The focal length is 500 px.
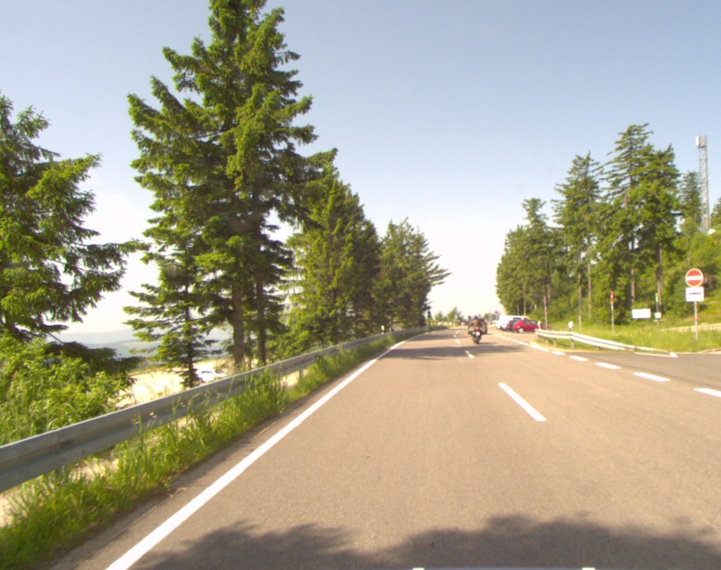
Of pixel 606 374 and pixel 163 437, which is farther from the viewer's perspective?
pixel 606 374

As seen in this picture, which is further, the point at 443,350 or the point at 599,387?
the point at 443,350

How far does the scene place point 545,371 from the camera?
13567mm

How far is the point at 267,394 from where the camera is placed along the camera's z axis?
29.3 feet

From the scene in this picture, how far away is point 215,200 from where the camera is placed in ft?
60.6

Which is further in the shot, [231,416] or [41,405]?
[231,416]

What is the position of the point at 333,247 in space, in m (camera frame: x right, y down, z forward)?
(-1.57, -2.49, 35.68)

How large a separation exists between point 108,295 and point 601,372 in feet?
39.0

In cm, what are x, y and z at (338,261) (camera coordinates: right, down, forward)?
(-126, -157, 3592)

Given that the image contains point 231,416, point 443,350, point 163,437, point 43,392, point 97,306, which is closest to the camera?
point 163,437

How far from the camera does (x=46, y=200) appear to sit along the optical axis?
31.8 feet

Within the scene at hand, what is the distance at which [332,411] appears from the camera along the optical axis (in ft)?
30.1

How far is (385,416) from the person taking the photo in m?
8.40

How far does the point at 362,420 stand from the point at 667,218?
169ft

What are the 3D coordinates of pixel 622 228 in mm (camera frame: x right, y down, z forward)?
(26082, -5524, 47287)

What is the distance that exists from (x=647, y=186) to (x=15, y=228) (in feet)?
175

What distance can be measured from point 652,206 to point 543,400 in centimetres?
4777

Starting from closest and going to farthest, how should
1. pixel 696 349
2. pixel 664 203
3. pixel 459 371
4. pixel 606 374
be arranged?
pixel 606 374, pixel 459 371, pixel 696 349, pixel 664 203

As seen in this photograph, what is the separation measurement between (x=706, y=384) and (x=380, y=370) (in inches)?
353

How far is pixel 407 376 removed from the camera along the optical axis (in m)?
13.9

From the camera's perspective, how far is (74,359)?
10.5m

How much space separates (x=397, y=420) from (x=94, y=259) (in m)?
6.87

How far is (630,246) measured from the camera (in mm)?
48938
